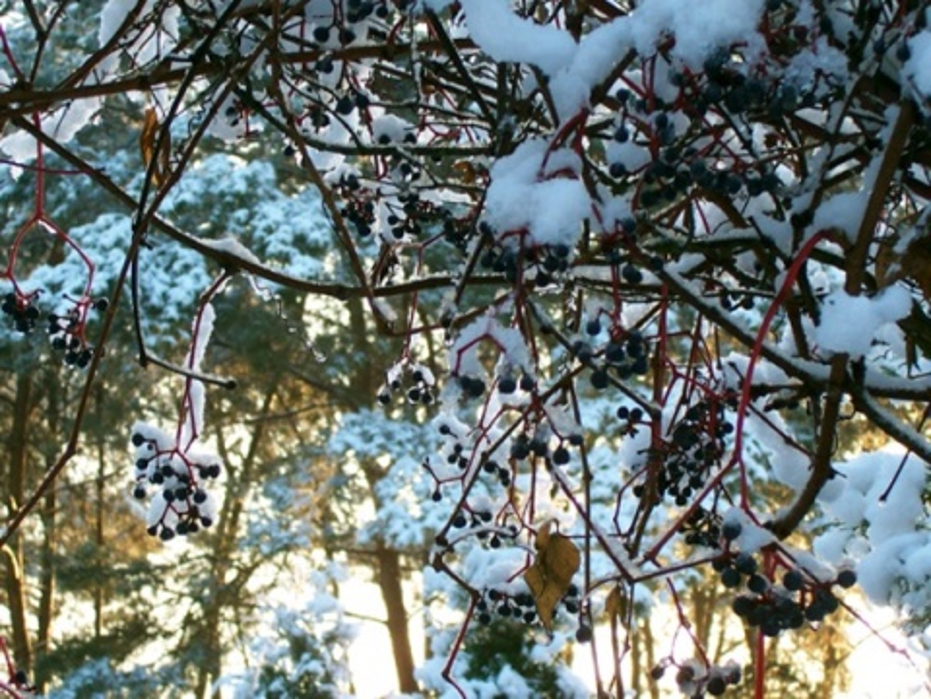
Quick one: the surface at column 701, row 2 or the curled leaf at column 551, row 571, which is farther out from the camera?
The curled leaf at column 551, row 571.
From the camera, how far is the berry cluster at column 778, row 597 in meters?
~0.749 m.
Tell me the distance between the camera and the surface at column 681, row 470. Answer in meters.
~0.991 m.
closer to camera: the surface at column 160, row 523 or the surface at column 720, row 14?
The surface at column 720, row 14.
